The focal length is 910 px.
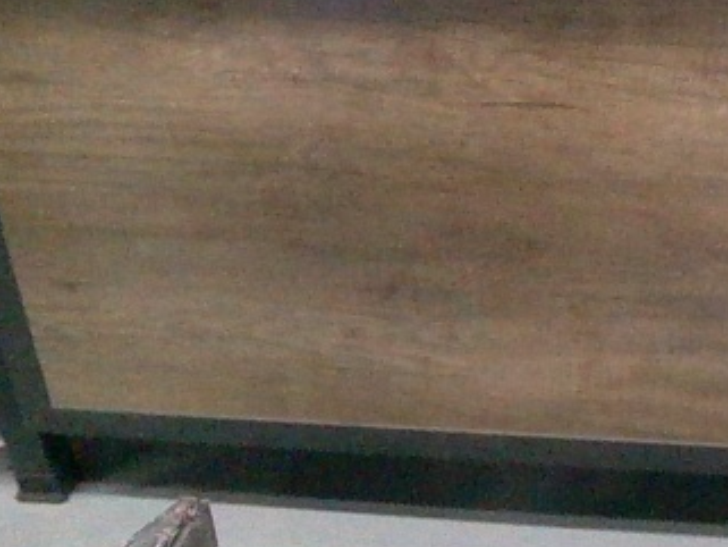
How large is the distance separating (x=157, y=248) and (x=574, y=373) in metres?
0.324

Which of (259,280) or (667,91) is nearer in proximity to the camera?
(667,91)

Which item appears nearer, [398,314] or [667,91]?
[667,91]

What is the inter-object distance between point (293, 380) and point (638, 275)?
28.5cm

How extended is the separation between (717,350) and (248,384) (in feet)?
1.211

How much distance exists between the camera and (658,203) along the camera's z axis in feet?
1.938

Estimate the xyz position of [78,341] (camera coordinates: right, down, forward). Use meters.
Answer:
(-0.224, 0.056, 0.757)

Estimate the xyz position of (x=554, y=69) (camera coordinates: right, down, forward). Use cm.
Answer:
(12.0, -12.8, 56.6)

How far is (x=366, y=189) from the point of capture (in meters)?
0.635

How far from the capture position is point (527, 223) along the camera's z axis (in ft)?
2.035

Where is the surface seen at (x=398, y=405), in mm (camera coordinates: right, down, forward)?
(28, 106, 723)

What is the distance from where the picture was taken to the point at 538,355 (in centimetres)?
67.1

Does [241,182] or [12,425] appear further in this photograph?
[12,425]

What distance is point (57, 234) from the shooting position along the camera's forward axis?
0.709 metres

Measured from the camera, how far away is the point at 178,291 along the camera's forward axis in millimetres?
712

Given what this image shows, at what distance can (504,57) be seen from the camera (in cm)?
57.0

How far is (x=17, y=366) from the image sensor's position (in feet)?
2.576

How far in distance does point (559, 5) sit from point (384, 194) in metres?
0.173

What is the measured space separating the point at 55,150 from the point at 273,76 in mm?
173

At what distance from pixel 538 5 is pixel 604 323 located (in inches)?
9.09

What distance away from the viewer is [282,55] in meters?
0.603
